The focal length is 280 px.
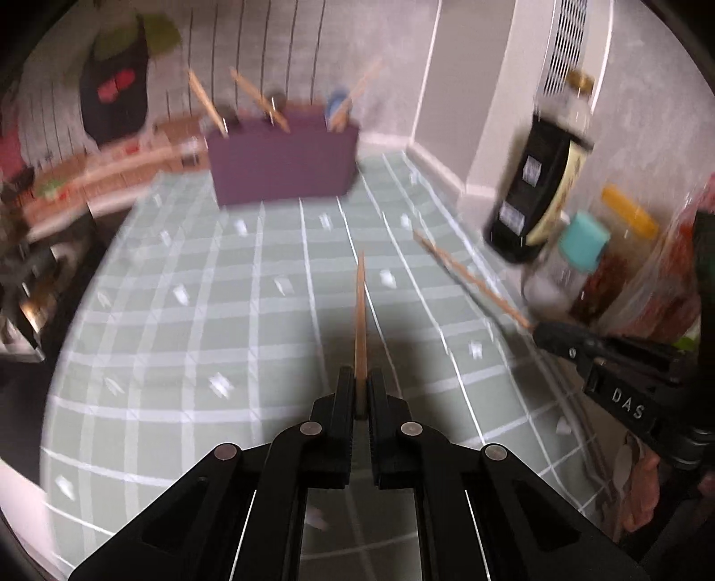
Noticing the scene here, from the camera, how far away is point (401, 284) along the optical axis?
256 mm

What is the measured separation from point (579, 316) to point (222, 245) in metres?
0.426

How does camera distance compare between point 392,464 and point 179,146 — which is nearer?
point 392,464

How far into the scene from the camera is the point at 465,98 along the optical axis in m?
0.271

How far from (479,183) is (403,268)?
0.575ft

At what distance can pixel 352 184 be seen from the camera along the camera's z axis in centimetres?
38.8

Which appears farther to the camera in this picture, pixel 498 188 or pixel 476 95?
pixel 498 188

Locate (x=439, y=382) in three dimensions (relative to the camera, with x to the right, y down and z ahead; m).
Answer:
(0.059, 0.059, 0.190)

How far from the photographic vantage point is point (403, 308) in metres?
0.236

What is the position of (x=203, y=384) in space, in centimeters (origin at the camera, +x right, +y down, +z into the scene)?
(-10.9, 5.8, 16.4)

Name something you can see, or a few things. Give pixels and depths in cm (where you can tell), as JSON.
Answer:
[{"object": "green checked mat", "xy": [200, 313], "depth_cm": 20.4}, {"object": "wooden chopstick", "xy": [360, 313]}, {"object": "purple utensil holder", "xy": [285, 161], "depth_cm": 29.0}]

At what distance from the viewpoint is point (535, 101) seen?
0.720 ft

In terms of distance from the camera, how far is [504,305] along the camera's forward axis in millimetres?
224

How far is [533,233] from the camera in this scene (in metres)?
0.273

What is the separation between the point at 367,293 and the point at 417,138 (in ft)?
1.149

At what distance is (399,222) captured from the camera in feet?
1.073

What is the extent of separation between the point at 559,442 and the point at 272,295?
10.67 inches

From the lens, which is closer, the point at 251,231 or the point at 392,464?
the point at 392,464
